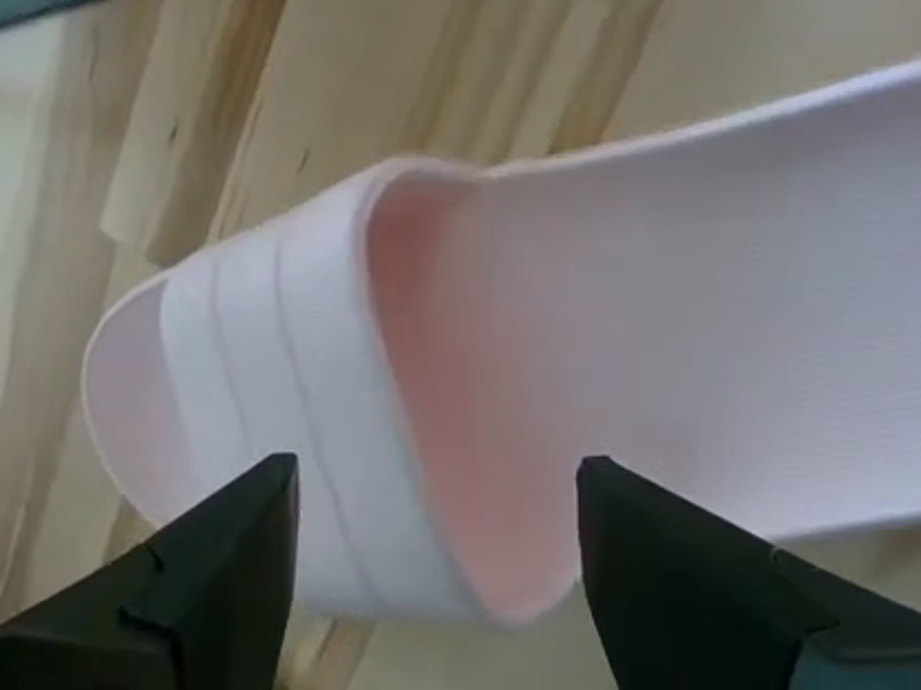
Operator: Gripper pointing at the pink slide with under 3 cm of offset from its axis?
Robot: Nope.
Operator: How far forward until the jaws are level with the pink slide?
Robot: 4.0 cm.
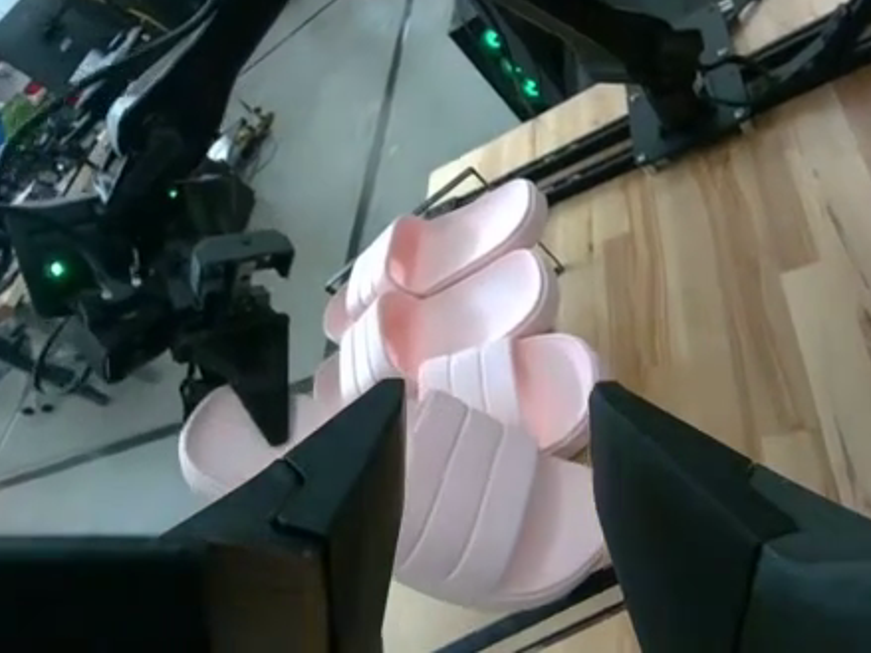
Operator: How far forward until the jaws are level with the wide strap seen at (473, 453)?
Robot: 22.0 cm.
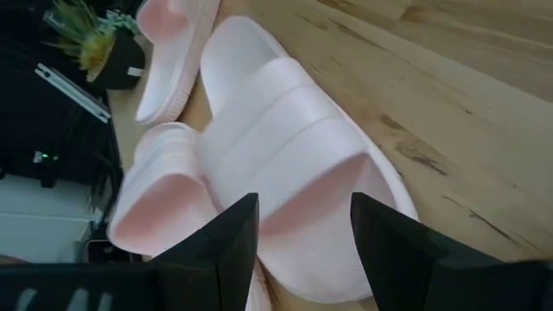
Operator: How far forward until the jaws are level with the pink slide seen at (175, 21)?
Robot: 27.3 cm.
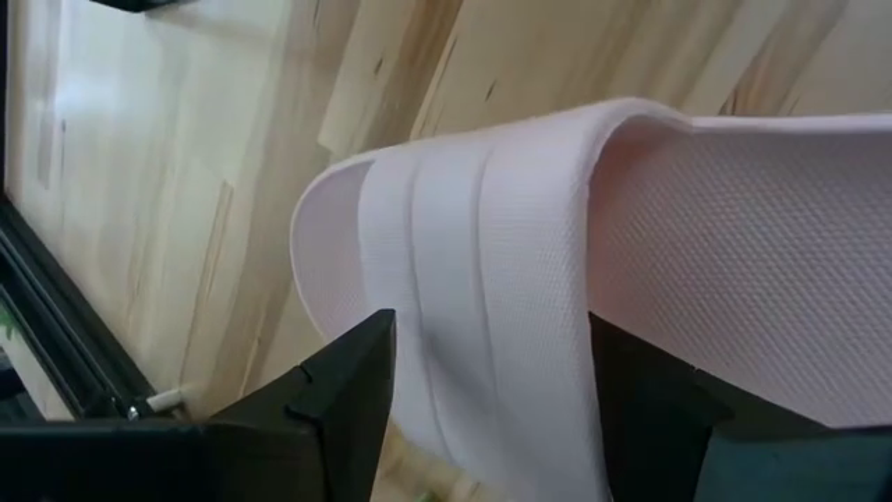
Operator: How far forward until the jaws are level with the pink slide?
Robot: 0.8 cm.
